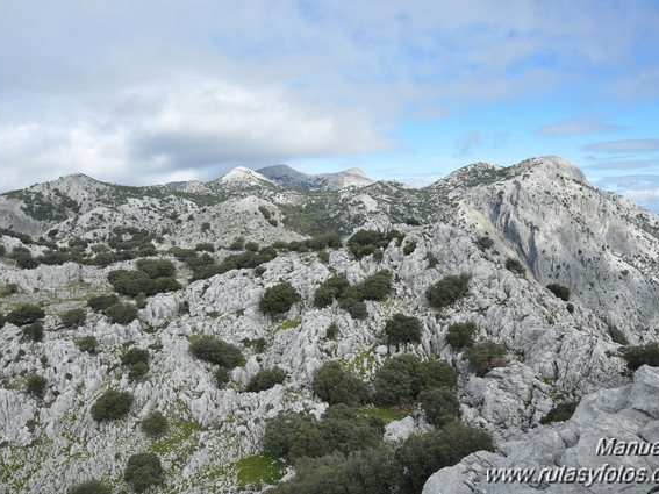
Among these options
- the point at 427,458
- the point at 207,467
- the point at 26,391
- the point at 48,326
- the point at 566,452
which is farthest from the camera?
the point at 48,326

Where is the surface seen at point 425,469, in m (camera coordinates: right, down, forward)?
(5.48, 12.60, 24.34)

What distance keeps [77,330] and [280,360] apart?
78.3ft

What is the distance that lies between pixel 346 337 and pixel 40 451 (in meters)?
29.9

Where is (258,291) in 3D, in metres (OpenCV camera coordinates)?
(-9.28, 5.84, 56.79)

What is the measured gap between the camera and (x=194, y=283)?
6222 centimetres

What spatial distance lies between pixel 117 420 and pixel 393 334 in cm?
2809

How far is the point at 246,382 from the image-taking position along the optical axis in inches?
1766

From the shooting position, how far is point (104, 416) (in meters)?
39.1

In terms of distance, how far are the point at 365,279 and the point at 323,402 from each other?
64.8 feet

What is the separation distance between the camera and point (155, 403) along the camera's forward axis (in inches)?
1630

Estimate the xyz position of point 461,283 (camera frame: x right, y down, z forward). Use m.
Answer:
(16.23, 4.45, 52.49)

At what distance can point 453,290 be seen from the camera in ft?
170

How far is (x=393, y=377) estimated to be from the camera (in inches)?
1647

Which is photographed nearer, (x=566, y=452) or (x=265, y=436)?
(x=566, y=452)

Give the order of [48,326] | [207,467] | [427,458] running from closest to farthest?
[427,458]
[207,467]
[48,326]

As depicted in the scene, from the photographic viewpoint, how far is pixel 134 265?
247 feet

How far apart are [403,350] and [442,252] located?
1683 cm

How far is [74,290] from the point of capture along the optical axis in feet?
216

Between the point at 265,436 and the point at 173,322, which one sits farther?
the point at 173,322

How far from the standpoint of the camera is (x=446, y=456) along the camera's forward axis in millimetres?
24141

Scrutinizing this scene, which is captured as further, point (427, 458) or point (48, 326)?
point (48, 326)

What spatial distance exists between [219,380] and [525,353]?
102 ft
